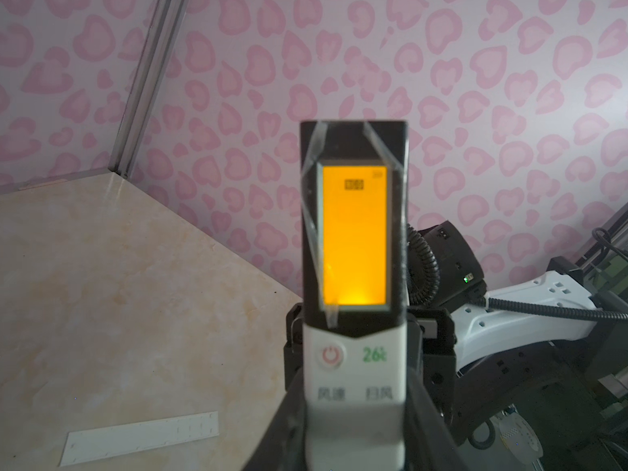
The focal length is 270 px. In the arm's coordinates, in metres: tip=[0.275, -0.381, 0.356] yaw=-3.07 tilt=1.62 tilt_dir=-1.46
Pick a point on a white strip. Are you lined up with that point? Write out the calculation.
White strip: pixel (102, 443)
Where the gripper would land if lowered vertically: below the image
Offset right in the image ≈ -0.097 m
Offset up in the image ≈ 0.121 m
Image right, in the arm's axes = (cos(yaw), sin(yaw)) = (cos(-3.07), sin(-3.07)) = (-0.997, -0.072)
Image up, in the arm's axes = (-sin(yaw), cos(yaw)) = (0.072, -0.997)
Move = offset right * image right + offset up * image up = -0.097 * (-0.997, -0.072) + 0.121 * (0.072, -0.997) = (0.105, -0.114) m
Target = tip + move = (0.275, -0.381) + (0.105, -0.114) = (0.380, -0.495) m
Distance to move = sqrt(0.105^2 + (-0.114)^2) = 0.155 m
Lined up (within 0.02 m)? 0.155 >= 0.02, so no
